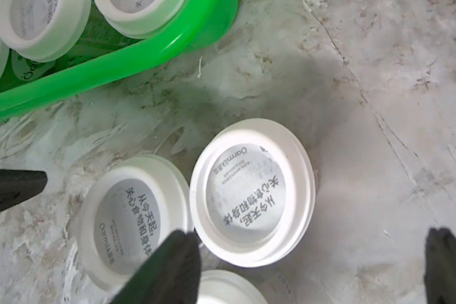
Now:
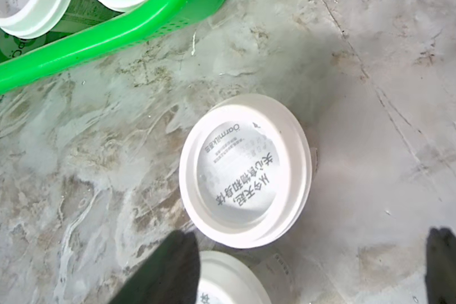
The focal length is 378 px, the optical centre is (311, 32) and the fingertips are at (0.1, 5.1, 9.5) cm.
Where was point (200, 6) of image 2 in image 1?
[210, 33]
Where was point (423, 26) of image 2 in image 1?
[419, 54]
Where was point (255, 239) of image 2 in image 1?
[260, 258]
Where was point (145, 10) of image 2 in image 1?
[160, 39]
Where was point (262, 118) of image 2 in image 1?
[268, 142]
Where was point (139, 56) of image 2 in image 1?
[147, 78]
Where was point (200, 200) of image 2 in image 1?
[209, 220]
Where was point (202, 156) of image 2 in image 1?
[211, 177]
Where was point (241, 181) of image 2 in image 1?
[247, 202]
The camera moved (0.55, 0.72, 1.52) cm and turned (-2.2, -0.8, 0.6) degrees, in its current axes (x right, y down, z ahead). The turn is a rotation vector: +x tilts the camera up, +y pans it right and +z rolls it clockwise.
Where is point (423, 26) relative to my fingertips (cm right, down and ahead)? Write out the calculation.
Same point in image 1: (419, 54)
Lens distortion: small, but non-square pixels can throw off triangulation
Estimated depth: about 25.6 cm
Right of the camera = (x - centre x) * depth / focal length = (423 - 311) * 25.6 / 378 = 7.6 cm
Down from the camera = (y - centre y) * depth / focal length = (26 - 32) * 25.6 / 378 = -0.4 cm
Offset = (right, down, depth) - fingertips = (7.6, -0.4, 25.6) - (0.1, 5.1, 9.5) = (7.5, -5.5, 16.1) cm
Would the fingertips close on that exact spot? no
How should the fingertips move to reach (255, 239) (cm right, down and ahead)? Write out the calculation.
Same point in image 1: (260, 258)
Lens distortion: small
Corrected for the turn = (260, 258) rotated by (2.2, 0.8, -0.6) degrees = (269, 239)
Parallax in x = 269 - 255 = 14 px
Pixels from centre = 269 - 311 = -42 px
Depth = (focal length * move right - pixels from centre * move ahead) / parallax = (378 * 0.55 - (-42) * 1.52) / 14 = (207.9 - (-63.84)) / 14 = 271.74 / 14 = 19.4 cm
Right of the camera: about -2.9 cm
Down from the camera: about 9.9 cm
Offset = (right, down, depth) - fingertips = (-2.9, 9.9, 19.4) - (0.1, 5.1, 9.5) = (-3.0, 4.8, 9.9) cm
Would the fingertips close on that exact spot? no
